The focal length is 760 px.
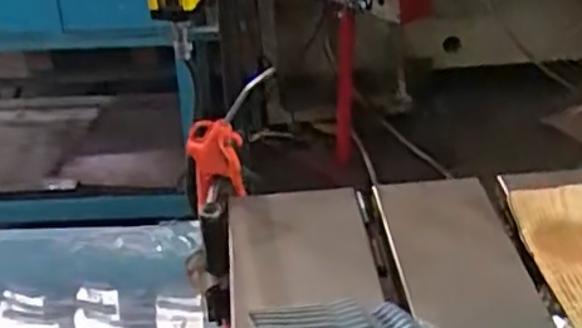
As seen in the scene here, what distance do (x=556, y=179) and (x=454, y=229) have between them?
0.16 metres

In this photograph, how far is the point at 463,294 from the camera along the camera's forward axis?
0.77m

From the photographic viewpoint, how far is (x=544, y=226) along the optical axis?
807 millimetres

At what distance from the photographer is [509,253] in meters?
0.80

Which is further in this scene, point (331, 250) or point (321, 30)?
point (321, 30)

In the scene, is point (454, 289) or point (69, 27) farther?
point (69, 27)

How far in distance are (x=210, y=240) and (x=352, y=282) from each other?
201mm

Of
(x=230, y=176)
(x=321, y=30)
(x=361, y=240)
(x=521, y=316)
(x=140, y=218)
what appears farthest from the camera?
(x=321, y=30)

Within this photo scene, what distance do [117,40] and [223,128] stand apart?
143.5 cm

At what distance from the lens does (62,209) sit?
7.764 ft

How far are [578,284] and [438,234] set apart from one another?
0.17 meters

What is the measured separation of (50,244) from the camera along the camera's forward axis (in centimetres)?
182.1

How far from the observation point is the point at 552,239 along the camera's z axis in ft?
2.62

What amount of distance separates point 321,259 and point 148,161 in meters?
1.76

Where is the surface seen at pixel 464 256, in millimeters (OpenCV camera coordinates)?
(187, 100, 815)

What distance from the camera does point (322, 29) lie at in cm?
289.5

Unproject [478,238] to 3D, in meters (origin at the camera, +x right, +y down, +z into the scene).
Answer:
(0.205, 0.081, 0.828)

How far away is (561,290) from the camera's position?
737 mm

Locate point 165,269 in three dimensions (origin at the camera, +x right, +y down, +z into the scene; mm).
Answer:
(-289, 243, 1741)

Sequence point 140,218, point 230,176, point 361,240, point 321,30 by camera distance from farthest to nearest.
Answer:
point 321,30
point 140,218
point 230,176
point 361,240

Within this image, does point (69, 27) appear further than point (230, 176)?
Yes

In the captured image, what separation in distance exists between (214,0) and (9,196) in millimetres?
948

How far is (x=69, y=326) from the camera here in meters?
1.65
